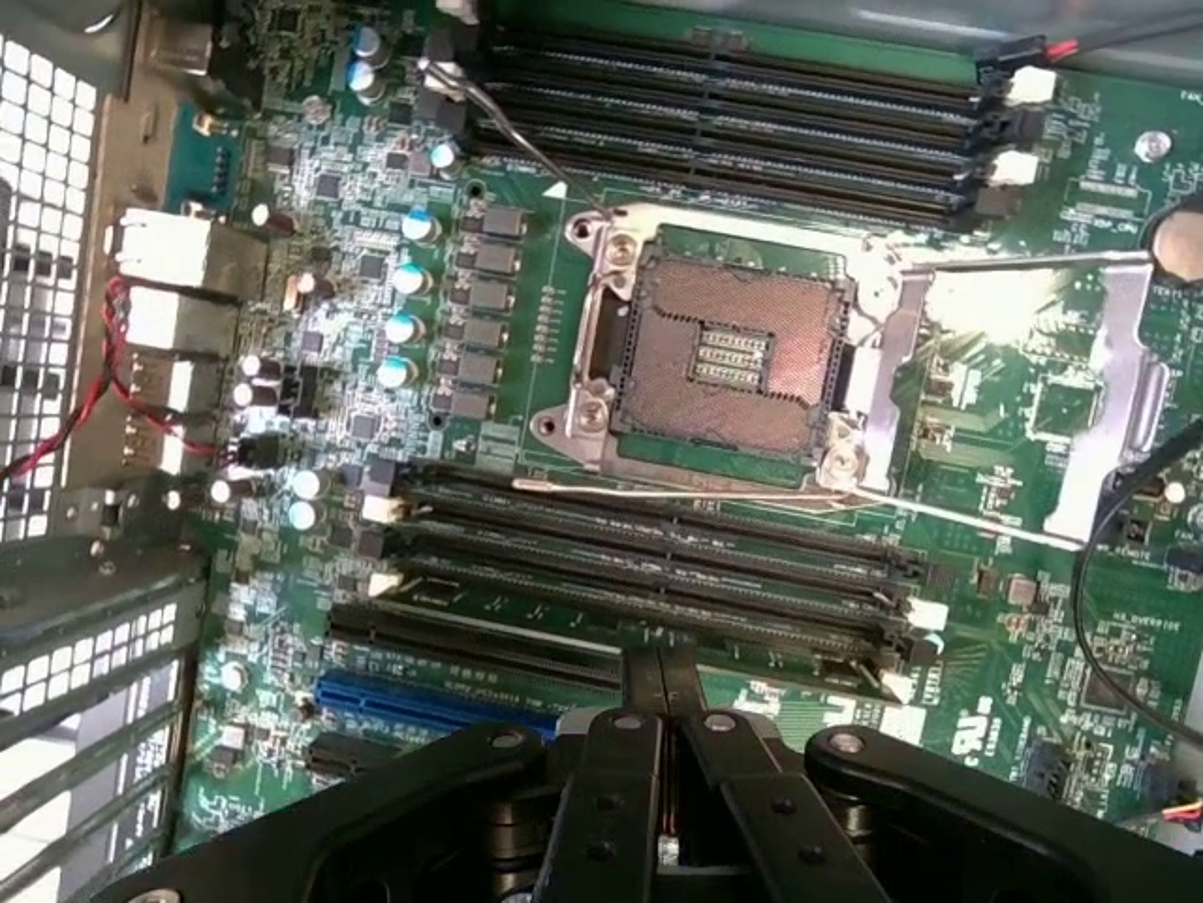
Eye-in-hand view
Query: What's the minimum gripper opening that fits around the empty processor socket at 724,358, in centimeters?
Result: Just about 5.8 centimeters.
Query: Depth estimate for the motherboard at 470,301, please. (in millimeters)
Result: Depth: 206 millimeters.
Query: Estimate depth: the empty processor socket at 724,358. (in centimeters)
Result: It's 20.6 centimeters away.
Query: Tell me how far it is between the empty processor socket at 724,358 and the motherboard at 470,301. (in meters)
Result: ~0.072 meters
